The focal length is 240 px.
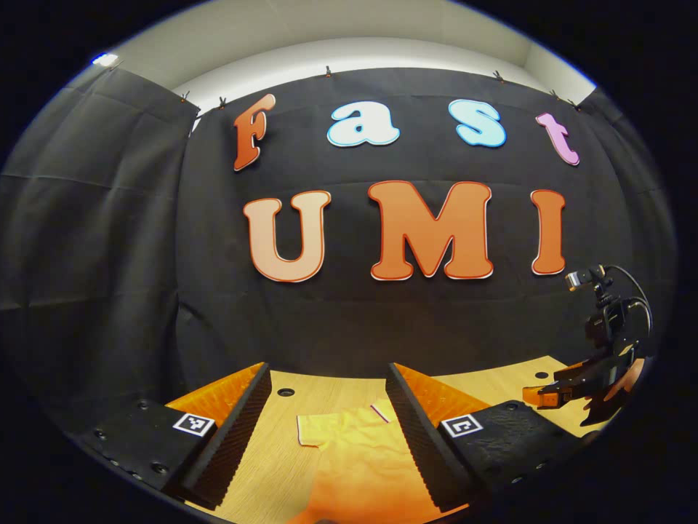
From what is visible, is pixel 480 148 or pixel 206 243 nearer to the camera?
pixel 480 148

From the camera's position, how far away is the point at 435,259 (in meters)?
0.656

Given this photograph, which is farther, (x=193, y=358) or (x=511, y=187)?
(x=193, y=358)

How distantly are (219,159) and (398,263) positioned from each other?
83.9 cm

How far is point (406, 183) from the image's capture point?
66.2cm

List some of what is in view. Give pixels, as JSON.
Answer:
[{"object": "table", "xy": [292, 466]}, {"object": "shirt", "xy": [358, 458]}]

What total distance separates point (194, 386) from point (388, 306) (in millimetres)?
872

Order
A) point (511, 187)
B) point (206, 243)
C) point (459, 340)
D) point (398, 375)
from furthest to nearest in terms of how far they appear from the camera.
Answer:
1. point (206, 243)
2. point (459, 340)
3. point (511, 187)
4. point (398, 375)

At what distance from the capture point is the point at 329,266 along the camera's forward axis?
726mm

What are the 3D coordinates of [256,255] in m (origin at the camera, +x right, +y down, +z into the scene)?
(-0.317, -0.028, 0.754)

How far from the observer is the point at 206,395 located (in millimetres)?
85

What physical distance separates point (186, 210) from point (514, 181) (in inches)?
48.16

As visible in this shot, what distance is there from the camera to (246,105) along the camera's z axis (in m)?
0.750

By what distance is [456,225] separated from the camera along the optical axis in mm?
635

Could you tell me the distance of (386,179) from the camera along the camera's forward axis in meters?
0.681

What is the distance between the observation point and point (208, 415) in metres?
0.068

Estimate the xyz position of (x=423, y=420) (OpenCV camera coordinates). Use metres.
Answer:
(0.035, 0.078, 0.076)

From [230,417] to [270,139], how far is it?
0.928m
